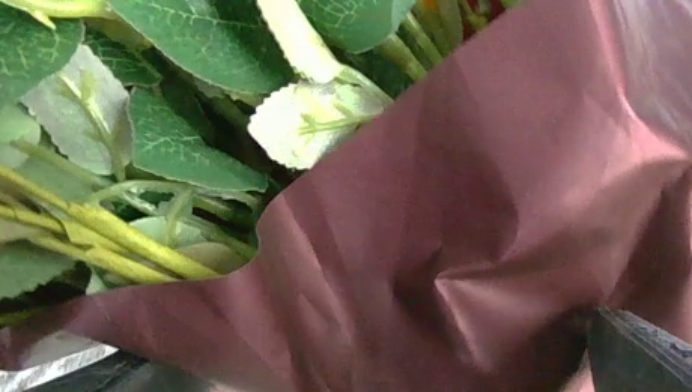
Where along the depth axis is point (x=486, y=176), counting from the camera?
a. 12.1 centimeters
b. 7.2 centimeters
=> a.
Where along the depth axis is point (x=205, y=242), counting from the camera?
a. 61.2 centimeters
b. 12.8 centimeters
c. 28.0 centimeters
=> b.
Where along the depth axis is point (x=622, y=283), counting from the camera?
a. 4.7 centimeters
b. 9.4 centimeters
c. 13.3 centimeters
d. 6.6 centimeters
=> c.
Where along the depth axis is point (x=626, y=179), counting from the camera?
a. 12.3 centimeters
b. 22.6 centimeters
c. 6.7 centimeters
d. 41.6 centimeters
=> a.
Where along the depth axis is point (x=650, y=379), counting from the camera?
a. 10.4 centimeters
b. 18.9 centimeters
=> a.
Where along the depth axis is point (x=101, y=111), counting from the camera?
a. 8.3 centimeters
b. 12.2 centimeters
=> b.
